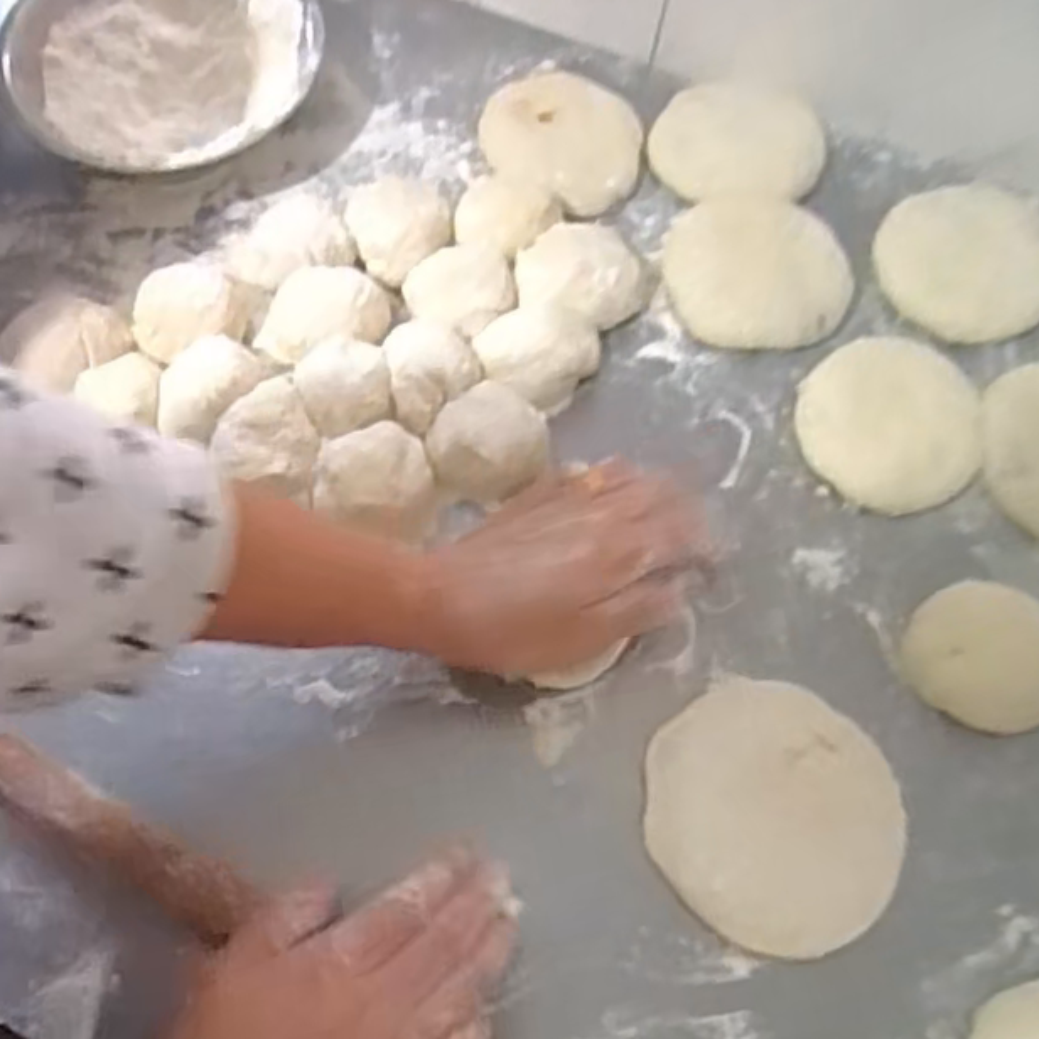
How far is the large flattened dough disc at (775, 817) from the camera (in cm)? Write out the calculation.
Edge pixels: (775, 680), (775, 958)
True span ≈ 11.9 cm
Span in pixels = 958 - 680 = 278 px
Focal length ≈ 1030 px
Distance = focal length * true span / span in pixels = 1030 * 11.9 / 278 = 44.1 cm
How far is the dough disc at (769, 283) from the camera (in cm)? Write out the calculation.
Edge pixels: (661, 275), (854, 277)
True span ≈ 10.1 cm
Span in pixels = sqrt((854 - 661)^2 + (277 - 275)^2) = 193 px
Distance = focal length * true span / span in pixels = 1030 * 10.1 / 193 = 53.9 cm
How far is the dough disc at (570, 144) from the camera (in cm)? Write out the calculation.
Edge pixels: (488, 97), (638, 181)
True span ≈ 9.7 cm
Span in pixels = sqrt((638 - 488)^2 + (181 - 97)^2) = 172 px
Distance = focal length * true span / span in pixels = 1030 * 9.7 / 172 = 58.1 cm
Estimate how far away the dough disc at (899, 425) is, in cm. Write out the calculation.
Edge pixels: (793, 425), (980, 425)
True span ≈ 9.2 cm
Span in pixels = 980 - 793 = 187 px
Distance = focal length * true span / span in pixels = 1030 * 9.2 / 187 = 50.7 cm
